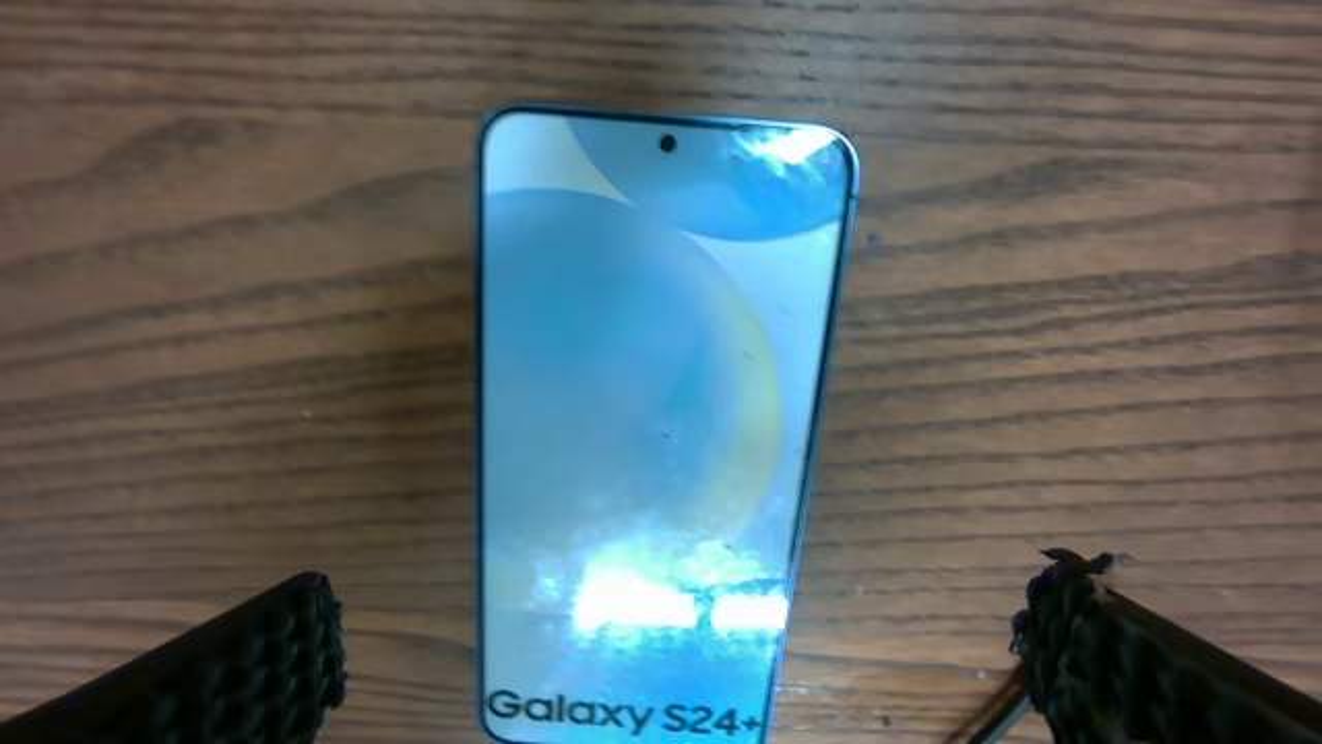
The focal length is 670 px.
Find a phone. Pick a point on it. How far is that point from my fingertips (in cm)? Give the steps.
Where the fingertips would meet: at (656, 611), depth ≈ 9.5 cm
Phone: at (664, 220), depth ≈ 13.3 cm
Forward = object depth - fingertip depth = 13.3 - 9.5 = 3.8 cm
Right of the fingertips ≈ 0.1 cm
Down from the fingertips ≈ -6.4 cm
Total distance = √(forward² + right² + down²) = √(3.8² + 0.1² + (-6.4)²) = 7.4 cm
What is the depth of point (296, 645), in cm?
7.3
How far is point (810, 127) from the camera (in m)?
0.133
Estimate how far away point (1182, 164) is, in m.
0.138
